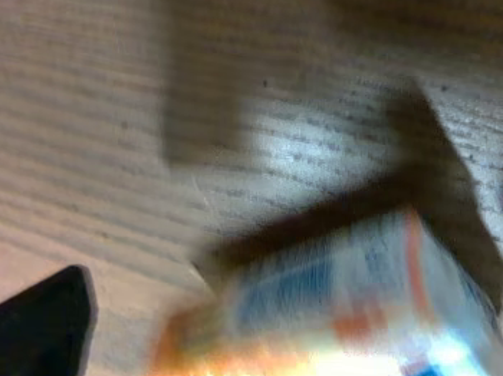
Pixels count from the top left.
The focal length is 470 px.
the packet at pixel [358, 309] left or right of hand: right
